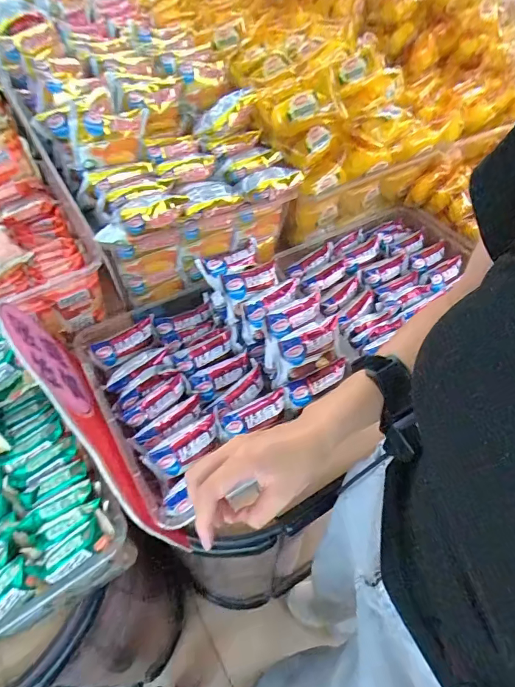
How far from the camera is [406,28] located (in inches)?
35.72

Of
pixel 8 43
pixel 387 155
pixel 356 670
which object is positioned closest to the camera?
pixel 356 670

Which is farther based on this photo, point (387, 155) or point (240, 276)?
point (387, 155)

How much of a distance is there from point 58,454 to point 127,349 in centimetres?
18.2

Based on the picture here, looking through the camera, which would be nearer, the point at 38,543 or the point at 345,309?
the point at 38,543

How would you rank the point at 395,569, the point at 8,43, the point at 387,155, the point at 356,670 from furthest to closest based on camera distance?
the point at 387,155, the point at 8,43, the point at 356,670, the point at 395,569

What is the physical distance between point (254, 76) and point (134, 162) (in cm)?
24.6

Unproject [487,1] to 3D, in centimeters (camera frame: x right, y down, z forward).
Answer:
(50.7, -75.1, 91.6)

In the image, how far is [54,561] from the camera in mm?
371

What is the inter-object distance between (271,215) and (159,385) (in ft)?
0.99

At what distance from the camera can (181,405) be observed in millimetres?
523

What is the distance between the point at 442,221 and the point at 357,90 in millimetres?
267

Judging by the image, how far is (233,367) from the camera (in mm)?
556

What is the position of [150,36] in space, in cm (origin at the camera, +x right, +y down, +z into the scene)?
(-16.1, -45.8, 62.4)

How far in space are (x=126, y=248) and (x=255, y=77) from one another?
34.0 cm

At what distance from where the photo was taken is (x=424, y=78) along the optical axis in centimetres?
83.8

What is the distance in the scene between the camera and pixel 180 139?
0.59m

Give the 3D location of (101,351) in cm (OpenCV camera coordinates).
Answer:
(-21.2, 1.0, 56.8)

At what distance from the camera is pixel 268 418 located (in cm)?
50.9

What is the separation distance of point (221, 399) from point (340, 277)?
285 mm

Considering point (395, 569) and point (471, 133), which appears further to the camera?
point (471, 133)

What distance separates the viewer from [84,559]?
0.38m

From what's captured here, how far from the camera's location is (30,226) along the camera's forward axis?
0.60 meters
